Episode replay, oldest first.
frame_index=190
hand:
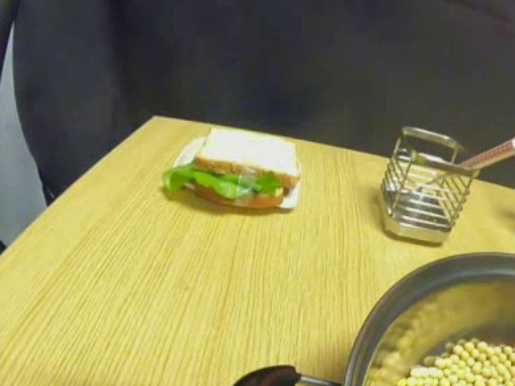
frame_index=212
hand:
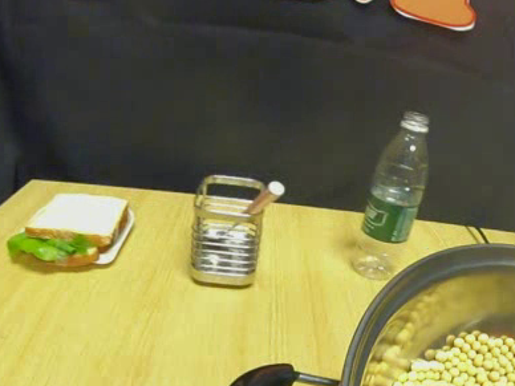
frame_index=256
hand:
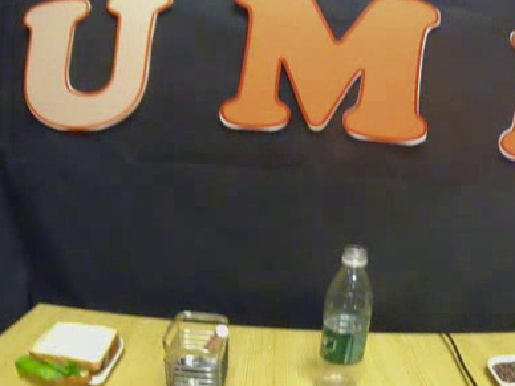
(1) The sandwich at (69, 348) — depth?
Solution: 51.1 cm
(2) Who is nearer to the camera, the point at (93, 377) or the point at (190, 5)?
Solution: The point at (93, 377)
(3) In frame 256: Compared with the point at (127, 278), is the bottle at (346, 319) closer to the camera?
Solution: Yes
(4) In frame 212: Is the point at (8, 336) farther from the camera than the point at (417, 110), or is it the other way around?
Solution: The point at (417, 110)
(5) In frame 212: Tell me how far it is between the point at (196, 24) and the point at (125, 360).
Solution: 58.1 cm
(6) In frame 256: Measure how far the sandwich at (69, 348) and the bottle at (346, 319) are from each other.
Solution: 38.1 cm
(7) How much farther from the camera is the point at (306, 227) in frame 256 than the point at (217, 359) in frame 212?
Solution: 42.5 cm
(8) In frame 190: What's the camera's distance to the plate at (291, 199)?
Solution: 43.8 cm
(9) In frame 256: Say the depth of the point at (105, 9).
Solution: 73.5 cm
